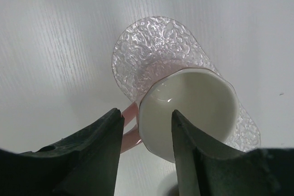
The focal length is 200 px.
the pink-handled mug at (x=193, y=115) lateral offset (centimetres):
right: 5
